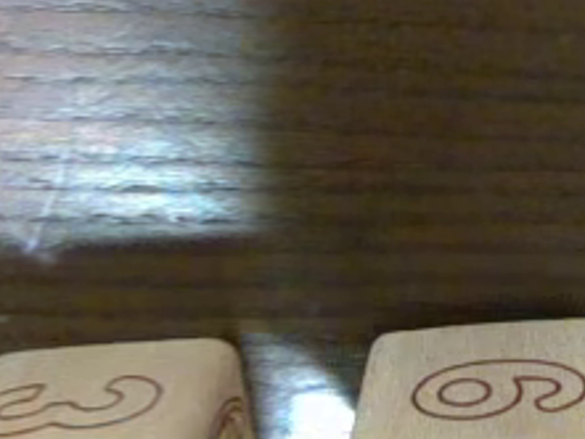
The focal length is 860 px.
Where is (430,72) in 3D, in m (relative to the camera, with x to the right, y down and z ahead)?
(0.015, -0.016, 0.094)

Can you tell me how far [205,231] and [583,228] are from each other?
44mm

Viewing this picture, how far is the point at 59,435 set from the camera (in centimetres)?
9.2

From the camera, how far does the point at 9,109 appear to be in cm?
10.3

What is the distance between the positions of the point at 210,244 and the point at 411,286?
2.4 cm

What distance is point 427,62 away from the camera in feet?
0.308

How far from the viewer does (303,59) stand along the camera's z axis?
0.096 meters

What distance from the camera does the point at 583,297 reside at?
3.93 inches

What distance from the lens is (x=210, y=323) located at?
0.108m

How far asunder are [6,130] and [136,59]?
1.7 centimetres

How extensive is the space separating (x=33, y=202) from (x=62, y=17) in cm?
2.1

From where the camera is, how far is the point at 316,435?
0.111 metres

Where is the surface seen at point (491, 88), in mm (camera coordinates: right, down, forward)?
(22, -15, 94)

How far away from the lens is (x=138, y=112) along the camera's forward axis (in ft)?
0.331

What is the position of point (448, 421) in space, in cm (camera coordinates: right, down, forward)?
(1.5, 2.0, 8.3)

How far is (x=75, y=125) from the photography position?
102 mm
